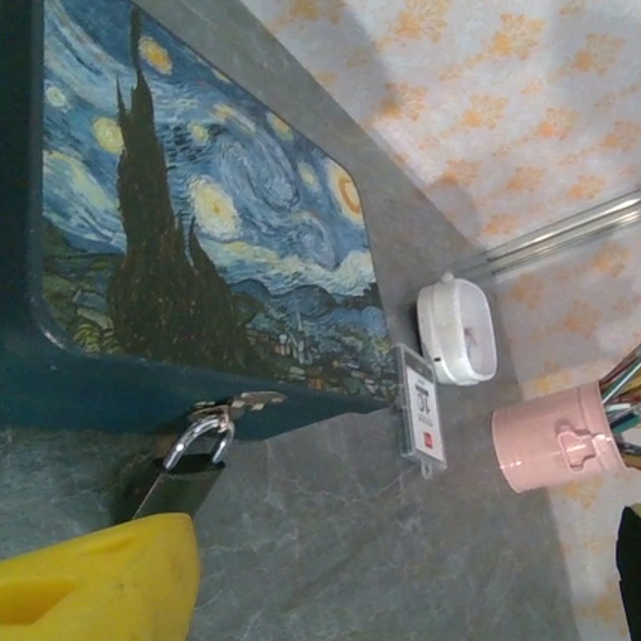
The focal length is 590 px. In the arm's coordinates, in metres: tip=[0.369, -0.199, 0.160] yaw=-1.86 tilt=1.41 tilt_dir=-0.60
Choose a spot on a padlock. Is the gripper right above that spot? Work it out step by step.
Padlock: pixel (186, 471)
Going straight down, the gripper lands: left of the picture
Error right in the picture ≈ 0.043 m
Error up in the picture ≈ 0.065 m
Picture right, in the arm's axes = (cos(yaw), sin(yaw)) = (cos(-1.86), sin(-1.86)) = (-0.285, -0.958)
Picture up, in the arm's axes = (-sin(yaw), cos(yaw)) = (0.958, -0.285)
Move = error right × picture right + error up × picture up = 0.043 × (-0.285, -0.958) + 0.065 × (0.958, -0.285) = (0.050, -0.060) m
Target = tip + move = (0.369, -0.199) + (0.050, -0.060) = (0.419, -0.259) m
Length of the move = √(0.050² + (-0.060)²) = 0.078 m
Lined up (within 0.02 m)? 0.078 ≥ 0.02, so no
